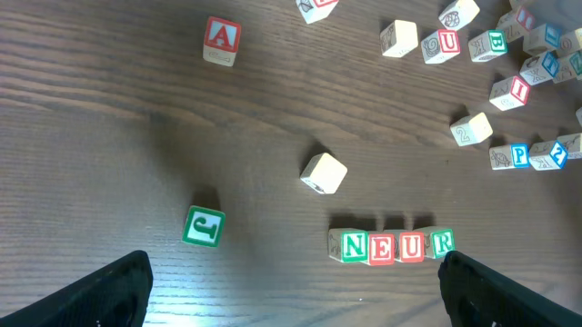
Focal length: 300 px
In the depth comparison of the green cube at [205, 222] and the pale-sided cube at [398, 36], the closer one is the green cube.
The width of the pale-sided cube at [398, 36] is 4.2 centimetres.
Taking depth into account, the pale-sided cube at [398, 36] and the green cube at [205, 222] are 28.7 centimetres apart.
